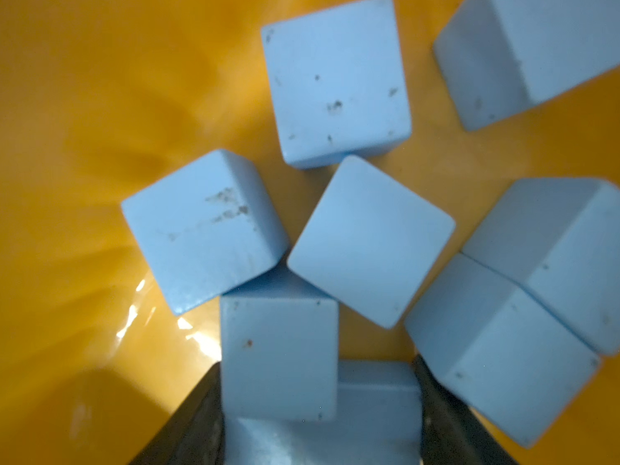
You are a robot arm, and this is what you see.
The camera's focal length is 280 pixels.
Input: how should u move the fingers to reach the light-blue block @ (x=331, y=52) (side, height, depth)
In cm, please.
Output: 0.2 cm right, 9.0 cm up, 0.8 cm forward
Input: Looking through the gripper camera, what's the vertical distance between the gripper's aim line and the blue block @ (x=204, y=223) in cm?
Output: 5.6 cm up
Input: Distance of the shorter block @ (x=500, y=353) from the lens in cm?
Output: 6.7 cm
